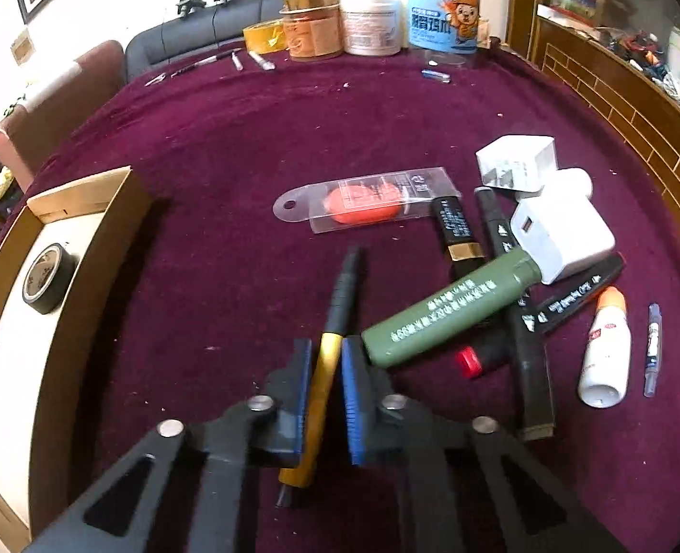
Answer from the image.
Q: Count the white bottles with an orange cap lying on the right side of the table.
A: There is one white bottle with an orange cap.
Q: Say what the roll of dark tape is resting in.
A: The roll of dark tape is in the open cardboard tray.
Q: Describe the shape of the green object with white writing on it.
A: A long cylinder.
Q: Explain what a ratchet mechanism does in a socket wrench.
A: It lets the wrench turn the fastener in one direction while swinging back freely in the other.
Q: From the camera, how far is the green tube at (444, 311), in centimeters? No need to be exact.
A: 11 cm
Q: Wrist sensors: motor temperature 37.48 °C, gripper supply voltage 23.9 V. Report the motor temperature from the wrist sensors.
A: The motor temperature is 37.48 °C.
